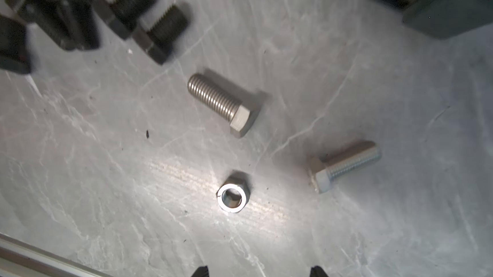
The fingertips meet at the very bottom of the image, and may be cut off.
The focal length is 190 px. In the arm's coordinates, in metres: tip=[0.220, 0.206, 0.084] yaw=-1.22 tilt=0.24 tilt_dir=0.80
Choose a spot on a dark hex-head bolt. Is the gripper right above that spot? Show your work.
Dark hex-head bolt: at (119, 13)
Spot straight below the gripper: (265, 206)
Error right in the picture ≈ -0.094 m
Error up in the picture ≈ 0.131 m
Picture right, in the arm's axes = (cos(yaw), sin(yaw)) = (cos(-1.22), sin(-1.22)) = (0.344, -0.939)
Picture up, in the arm's axes = (-sin(yaw), cos(yaw)) = (0.939, 0.344)
Move = error right × picture right + error up × picture up = -0.094 × (0.344, -0.939) + 0.131 × (0.939, 0.344) = (0.091, 0.133) m
Target = tip + move = (0.220, 0.206) + (0.091, 0.133) = (0.311, 0.339) m
Distance to move = √(0.091² + 0.133²) = 0.161 m
Lined up (within 0.02 m)? 0.161 ≥ 0.02, so no
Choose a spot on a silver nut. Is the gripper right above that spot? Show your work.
Silver nut: at (233, 194)
Spot straight below the gripper: (265, 206)
Error right in the picture ≈ -0.027 m
Error up in the picture ≈ 0.010 m
Picture right, in the arm's axes = (cos(yaw), sin(yaw)) = (cos(-1.22), sin(-1.22)) = (0.344, -0.939)
Picture up, in the arm's axes = (-sin(yaw), cos(yaw)) = (0.939, 0.344)
Move = error right × picture right + error up × picture up = -0.027 × (0.344, -0.939) + 0.010 × (0.939, 0.344) = (0.000, 0.029) m
Target = tip + move = (0.220, 0.206) + (0.000, 0.029) = (0.220, 0.235) m
Distance to move = √(0.000² + 0.029²) = 0.029 m
Lined up (within 0.02 m)? 0.029 ≥ 0.02, so no
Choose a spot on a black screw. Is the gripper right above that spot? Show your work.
Black screw: at (155, 41)
Spot straight below the gripper: (265, 206)
Error right in the picture ≈ -0.071 m
Error up in the picture ≈ 0.115 m
Picture right, in the arm's axes = (cos(yaw), sin(yaw)) = (cos(-1.22), sin(-1.22)) = (0.344, -0.939)
Picture up, in the arm's axes = (-sin(yaw), cos(yaw)) = (0.939, 0.344)
Move = error right × picture right + error up × picture up = -0.071 × (0.344, -0.939) + 0.115 × (0.939, 0.344) = (0.084, 0.106) m
Target = tip + move = (0.220, 0.206) + (0.084, 0.106) = (0.304, 0.312) m
Distance to move = √(0.084² + 0.106²) = 0.135 m
Lined up (within 0.02 m)? 0.135 ≥ 0.02, so no
